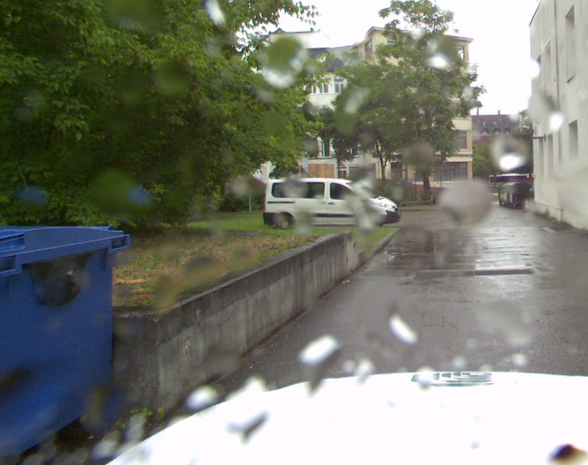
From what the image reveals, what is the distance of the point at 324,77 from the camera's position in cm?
787

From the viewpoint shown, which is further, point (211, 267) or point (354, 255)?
point (354, 255)

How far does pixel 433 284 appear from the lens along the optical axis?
7645 millimetres

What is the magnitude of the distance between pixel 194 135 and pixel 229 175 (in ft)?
3.71

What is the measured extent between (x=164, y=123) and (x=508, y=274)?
621 cm

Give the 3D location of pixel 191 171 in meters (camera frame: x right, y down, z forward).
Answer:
(-1.48, -0.97, 8.50)

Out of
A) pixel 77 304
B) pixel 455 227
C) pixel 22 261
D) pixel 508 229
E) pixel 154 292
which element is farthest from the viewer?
pixel 455 227

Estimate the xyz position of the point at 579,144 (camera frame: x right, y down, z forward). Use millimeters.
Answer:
(8213, -2483, 12638)

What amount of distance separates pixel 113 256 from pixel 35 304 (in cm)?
63

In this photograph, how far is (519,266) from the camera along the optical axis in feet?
28.3

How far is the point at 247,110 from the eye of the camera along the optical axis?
8.62m

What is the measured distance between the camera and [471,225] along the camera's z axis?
54.8ft

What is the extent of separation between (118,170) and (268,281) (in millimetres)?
5461

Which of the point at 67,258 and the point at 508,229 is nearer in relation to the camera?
the point at 67,258

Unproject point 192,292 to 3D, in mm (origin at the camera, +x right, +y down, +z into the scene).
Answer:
(-741, 464, 4437)

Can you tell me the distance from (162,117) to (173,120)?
0.62 metres

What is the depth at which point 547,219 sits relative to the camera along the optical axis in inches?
658

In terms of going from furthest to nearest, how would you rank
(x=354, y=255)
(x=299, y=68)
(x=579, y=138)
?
(x=579, y=138) > (x=354, y=255) > (x=299, y=68)

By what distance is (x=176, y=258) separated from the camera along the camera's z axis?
626 centimetres

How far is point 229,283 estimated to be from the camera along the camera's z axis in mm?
4649

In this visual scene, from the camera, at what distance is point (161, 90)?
26.8 ft

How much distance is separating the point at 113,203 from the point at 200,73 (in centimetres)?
206

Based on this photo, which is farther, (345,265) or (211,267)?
(345,265)
